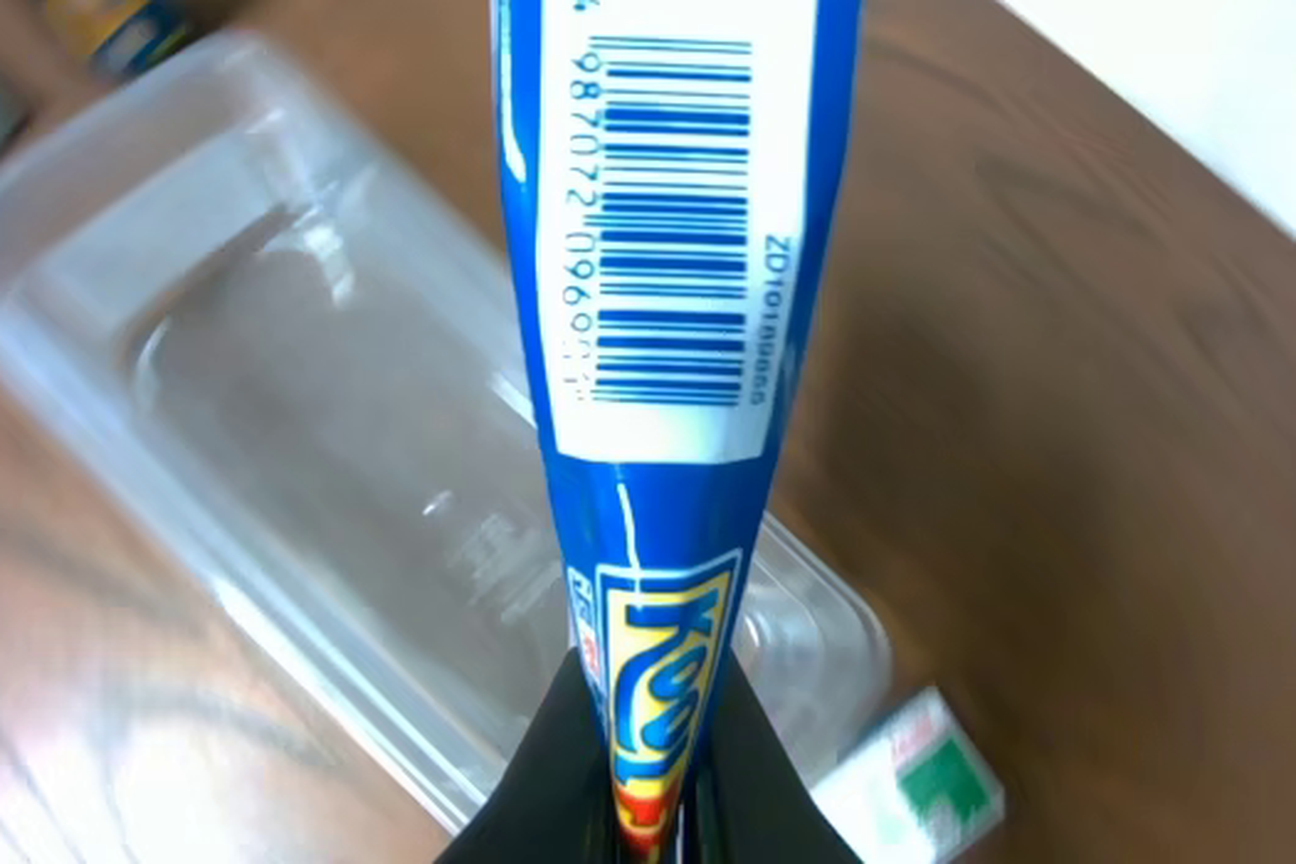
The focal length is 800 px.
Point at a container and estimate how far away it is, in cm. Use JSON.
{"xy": [223, 294], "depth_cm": 35.6}
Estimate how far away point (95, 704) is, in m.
0.30
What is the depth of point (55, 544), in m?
0.32
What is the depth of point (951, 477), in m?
0.38
